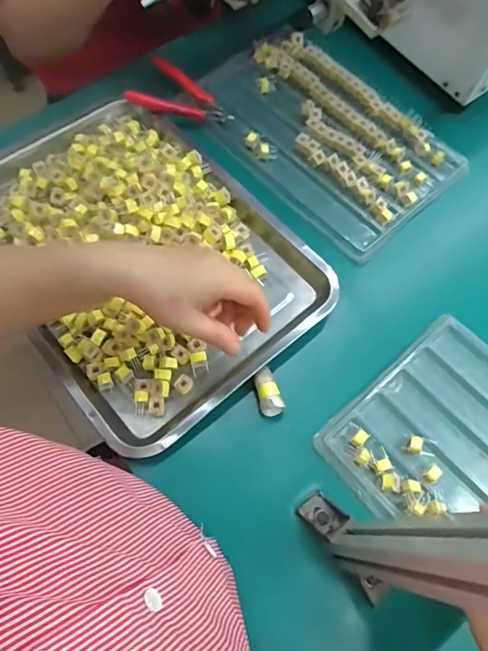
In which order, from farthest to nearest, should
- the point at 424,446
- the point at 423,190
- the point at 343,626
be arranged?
the point at 423,190 → the point at 424,446 → the point at 343,626

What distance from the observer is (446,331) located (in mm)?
479

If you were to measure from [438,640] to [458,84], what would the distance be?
61.2cm

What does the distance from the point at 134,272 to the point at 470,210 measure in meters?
0.483

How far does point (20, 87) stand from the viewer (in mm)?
1490

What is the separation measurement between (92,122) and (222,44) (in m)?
0.259

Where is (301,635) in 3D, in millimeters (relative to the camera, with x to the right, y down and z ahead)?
(49, 266, 368)

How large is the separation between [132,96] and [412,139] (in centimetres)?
34.6

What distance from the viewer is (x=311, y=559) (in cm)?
38.8

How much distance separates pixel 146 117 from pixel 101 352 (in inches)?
12.13

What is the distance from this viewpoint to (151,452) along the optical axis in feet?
1.300

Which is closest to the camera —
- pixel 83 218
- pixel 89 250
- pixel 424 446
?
pixel 89 250

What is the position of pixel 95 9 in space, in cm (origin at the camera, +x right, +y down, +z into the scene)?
(-16.8, -35.2, 52.8)

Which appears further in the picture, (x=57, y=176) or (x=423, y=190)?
(x=423, y=190)

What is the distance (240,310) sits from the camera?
0.385 m

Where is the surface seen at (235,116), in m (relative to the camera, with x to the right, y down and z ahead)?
(-0.011, -0.257, 0.581)

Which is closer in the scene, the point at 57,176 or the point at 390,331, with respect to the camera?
the point at 57,176

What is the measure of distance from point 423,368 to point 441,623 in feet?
0.752

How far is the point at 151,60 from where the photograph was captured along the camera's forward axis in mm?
591

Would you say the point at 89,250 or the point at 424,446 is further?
the point at 424,446

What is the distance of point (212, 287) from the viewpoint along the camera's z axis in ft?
1.079

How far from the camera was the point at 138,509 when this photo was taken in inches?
12.62

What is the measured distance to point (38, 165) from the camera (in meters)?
0.513
